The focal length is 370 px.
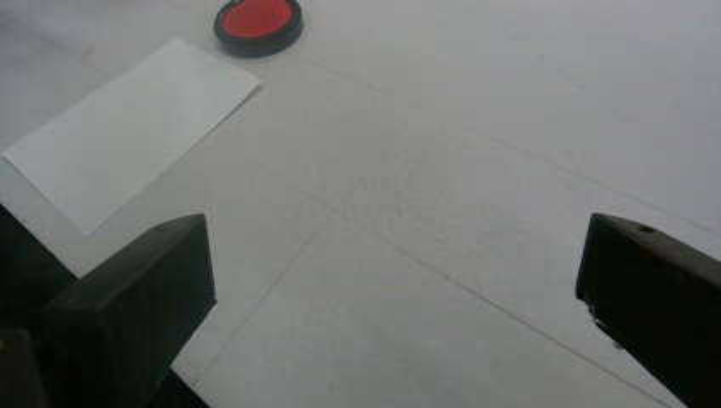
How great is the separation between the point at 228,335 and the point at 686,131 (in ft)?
0.90

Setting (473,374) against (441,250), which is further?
(441,250)

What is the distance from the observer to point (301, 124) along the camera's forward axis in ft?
0.79

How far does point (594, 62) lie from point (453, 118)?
110 millimetres

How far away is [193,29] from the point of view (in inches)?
12.00

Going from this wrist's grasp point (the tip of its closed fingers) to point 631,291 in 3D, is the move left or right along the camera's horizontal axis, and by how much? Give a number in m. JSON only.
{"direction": "right", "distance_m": 0.048}

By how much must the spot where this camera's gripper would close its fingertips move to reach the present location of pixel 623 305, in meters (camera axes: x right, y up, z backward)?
(0.048, -0.015, 0.033)

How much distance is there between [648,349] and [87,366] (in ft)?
0.32

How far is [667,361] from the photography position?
0.07 m

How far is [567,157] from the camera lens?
21.1 centimetres

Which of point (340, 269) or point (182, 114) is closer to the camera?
point (340, 269)

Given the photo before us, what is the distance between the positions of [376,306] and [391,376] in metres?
0.03

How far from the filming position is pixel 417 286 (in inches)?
7.06

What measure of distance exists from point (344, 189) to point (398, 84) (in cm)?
9.1

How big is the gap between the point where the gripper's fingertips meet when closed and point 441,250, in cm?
8.4

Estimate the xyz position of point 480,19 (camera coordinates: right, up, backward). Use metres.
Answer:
(0.092, 0.141, -0.281)

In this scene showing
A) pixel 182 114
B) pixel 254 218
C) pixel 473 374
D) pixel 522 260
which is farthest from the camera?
pixel 182 114

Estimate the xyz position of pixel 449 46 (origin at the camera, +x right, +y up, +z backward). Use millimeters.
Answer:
(66, 114, -268)

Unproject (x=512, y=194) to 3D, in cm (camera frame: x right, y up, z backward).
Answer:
(8.3, 0.5, -20.1)

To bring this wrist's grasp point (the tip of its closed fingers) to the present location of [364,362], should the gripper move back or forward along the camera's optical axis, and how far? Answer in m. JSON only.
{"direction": "forward", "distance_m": 0.051}

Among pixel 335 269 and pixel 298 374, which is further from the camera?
pixel 335 269

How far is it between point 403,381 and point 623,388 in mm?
89

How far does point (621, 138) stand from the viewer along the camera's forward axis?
0.21 m

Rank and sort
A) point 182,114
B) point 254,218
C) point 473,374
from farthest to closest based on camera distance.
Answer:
point 182,114, point 254,218, point 473,374

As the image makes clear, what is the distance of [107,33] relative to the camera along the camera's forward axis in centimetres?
31.1

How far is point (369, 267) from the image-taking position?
187 mm

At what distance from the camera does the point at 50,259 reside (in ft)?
0.67
